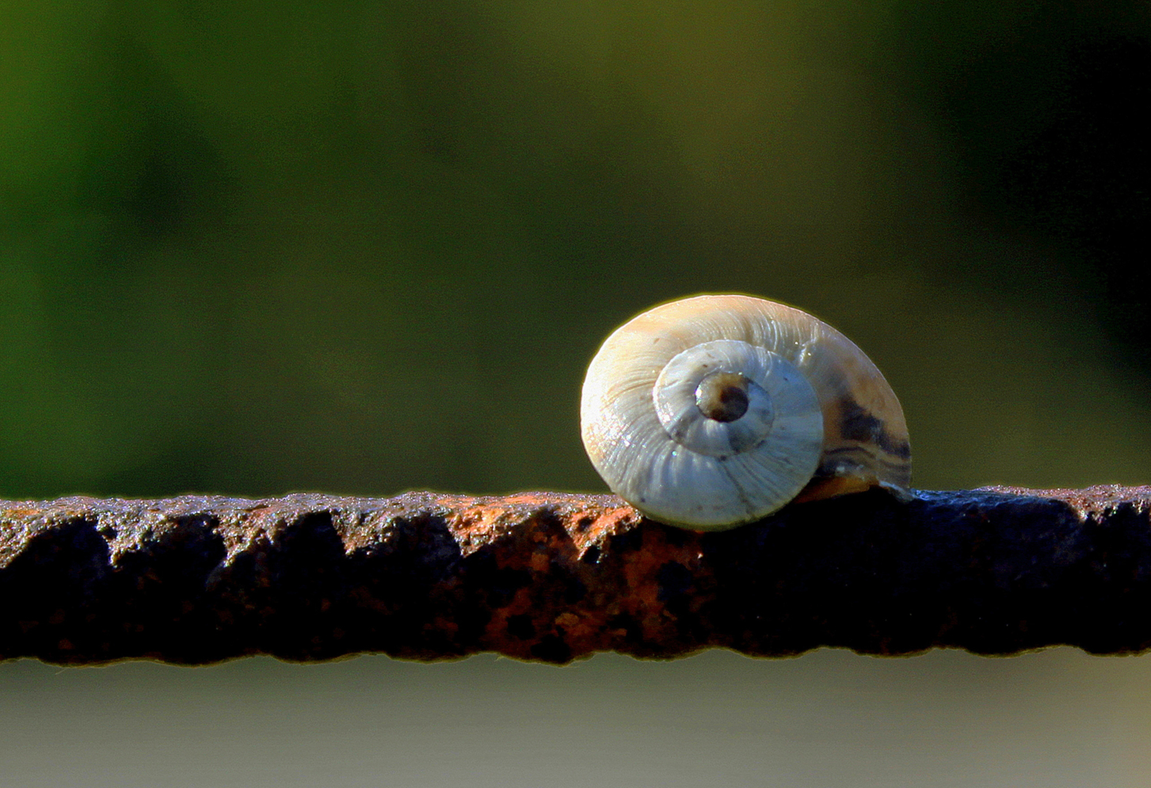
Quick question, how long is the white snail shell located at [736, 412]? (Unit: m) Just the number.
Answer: 0.015
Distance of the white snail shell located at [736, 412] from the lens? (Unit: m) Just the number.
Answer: 0.075
